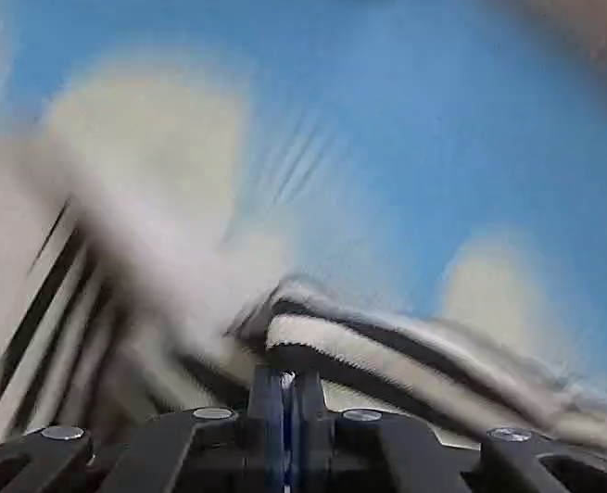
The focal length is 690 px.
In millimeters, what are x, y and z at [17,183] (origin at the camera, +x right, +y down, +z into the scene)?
(-139, -30, 315)

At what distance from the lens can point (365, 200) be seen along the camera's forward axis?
496 mm

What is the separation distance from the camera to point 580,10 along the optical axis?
48.69 inches

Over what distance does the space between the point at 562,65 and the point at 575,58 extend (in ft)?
0.258

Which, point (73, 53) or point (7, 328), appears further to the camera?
point (73, 53)

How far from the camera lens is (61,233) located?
1.033 feet

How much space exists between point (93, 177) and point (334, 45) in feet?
0.985

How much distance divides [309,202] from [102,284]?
0.582ft

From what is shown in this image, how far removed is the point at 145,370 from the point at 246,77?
25.3 centimetres

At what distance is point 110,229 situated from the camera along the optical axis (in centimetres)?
33.1

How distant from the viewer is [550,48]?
99.2 cm

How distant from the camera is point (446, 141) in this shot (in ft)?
2.039

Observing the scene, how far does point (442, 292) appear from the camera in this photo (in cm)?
50.1

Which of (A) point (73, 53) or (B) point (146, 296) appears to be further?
(A) point (73, 53)

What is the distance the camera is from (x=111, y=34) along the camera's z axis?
409mm

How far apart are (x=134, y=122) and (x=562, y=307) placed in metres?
0.428

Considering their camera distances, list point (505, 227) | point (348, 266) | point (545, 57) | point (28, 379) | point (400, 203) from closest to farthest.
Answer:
point (28, 379), point (348, 266), point (400, 203), point (505, 227), point (545, 57)

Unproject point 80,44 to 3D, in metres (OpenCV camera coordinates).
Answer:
(-0.134, -0.120, 0.387)

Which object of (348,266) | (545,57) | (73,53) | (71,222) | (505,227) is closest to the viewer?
(71,222)

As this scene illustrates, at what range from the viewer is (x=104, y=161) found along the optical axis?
0.358m

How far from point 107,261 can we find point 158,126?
0.358 ft

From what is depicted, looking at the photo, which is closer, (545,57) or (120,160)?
(120,160)

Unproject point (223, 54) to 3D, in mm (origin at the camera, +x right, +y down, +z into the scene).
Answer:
(-56, -136, 473)
